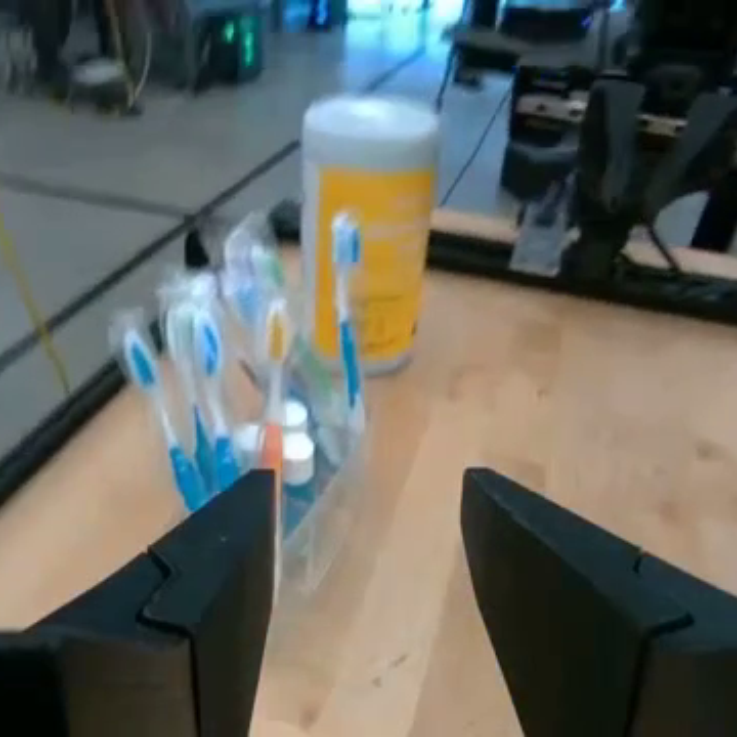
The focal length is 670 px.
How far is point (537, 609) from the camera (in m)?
0.08
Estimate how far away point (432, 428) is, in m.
0.53
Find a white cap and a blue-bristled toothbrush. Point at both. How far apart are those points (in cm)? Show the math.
White cap: at (295, 447), depth ≈ 37.0 cm
Blue-bristled toothbrush: at (179, 324), depth ≈ 33.6 cm
Gap in the image plane ≈ 8.8 cm
Depth gap = 37.0 - 33.6 = 3.4 cm
Total distance = sqrt(gap in the image plane^2 + depth gap^2) = sqrt(8.8^2 + 3.4^2) = 9.4 cm
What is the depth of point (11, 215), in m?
2.92
